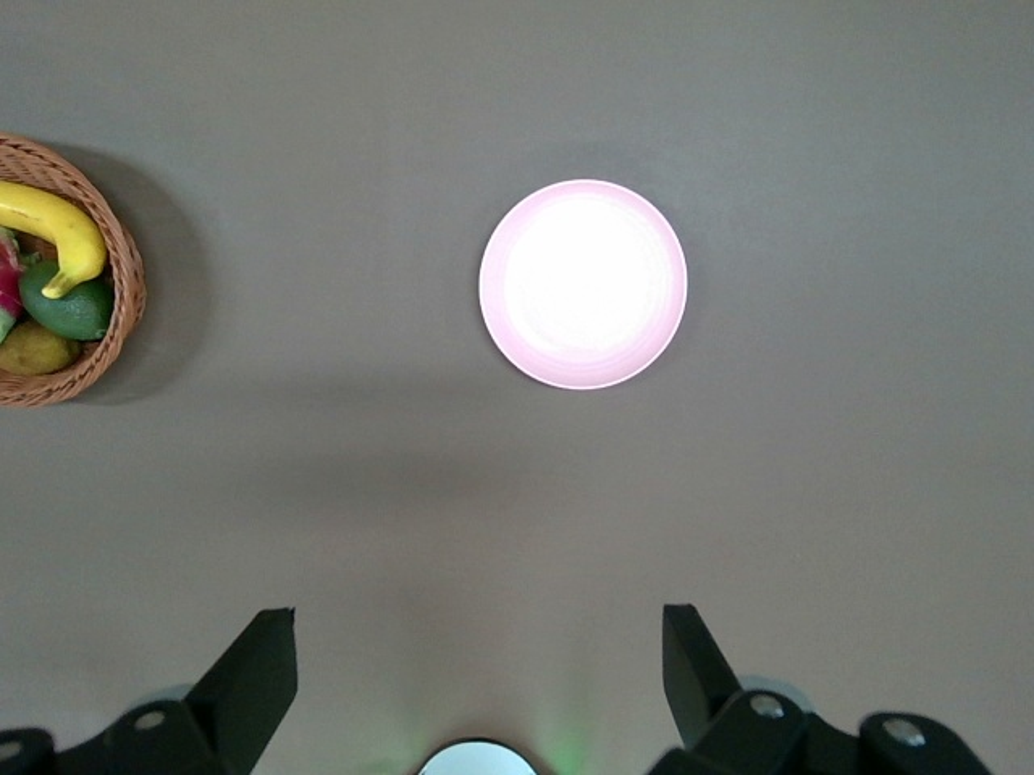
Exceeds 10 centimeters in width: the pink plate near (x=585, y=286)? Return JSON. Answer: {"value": true}
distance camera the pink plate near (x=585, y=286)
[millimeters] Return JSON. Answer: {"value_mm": 610}
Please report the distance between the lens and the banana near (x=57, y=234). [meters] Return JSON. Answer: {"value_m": 0.554}
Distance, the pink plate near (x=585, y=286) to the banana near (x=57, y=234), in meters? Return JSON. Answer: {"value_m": 0.483}
